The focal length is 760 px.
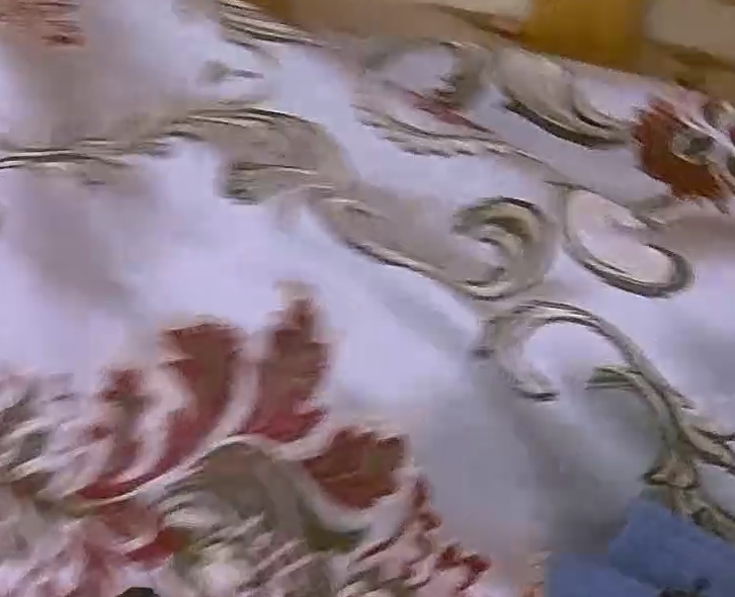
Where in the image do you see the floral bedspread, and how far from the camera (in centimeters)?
[217, 277], 24.0 centimeters

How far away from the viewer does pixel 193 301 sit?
238 millimetres

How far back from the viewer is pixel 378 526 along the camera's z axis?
202 mm

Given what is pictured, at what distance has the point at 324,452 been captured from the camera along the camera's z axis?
0.667 feet

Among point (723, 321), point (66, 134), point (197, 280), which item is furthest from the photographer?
point (66, 134)

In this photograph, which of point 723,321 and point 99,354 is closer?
point 723,321

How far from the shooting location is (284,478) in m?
0.202

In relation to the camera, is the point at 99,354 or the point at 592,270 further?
the point at 99,354

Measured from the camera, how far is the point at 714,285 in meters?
0.193

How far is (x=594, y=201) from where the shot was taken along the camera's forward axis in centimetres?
21.9

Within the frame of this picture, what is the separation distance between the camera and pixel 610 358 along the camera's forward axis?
0.622ft

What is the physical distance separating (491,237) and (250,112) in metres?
0.120

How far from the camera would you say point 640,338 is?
19.0 cm

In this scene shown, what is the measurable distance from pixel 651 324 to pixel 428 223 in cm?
7.6

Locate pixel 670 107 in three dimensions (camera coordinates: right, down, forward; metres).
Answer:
(0.100, -0.067, 0.233)

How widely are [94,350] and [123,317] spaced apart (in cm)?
1.5

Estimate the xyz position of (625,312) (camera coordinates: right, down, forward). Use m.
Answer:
(0.068, 0.003, 0.193)

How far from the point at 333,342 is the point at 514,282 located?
53 mm
